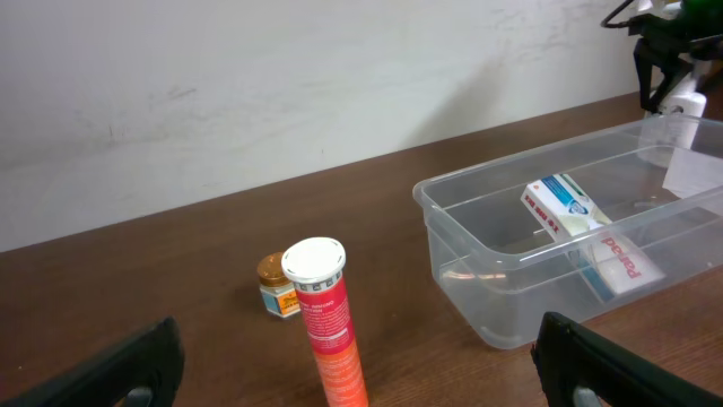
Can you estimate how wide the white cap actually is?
The estimated width of the white cap is 0.03 m.
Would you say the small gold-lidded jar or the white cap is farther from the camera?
In terms of distance to the camera, between the small gold-lidded jar and the white cap the larger belongs to the small gold-lidded jar.
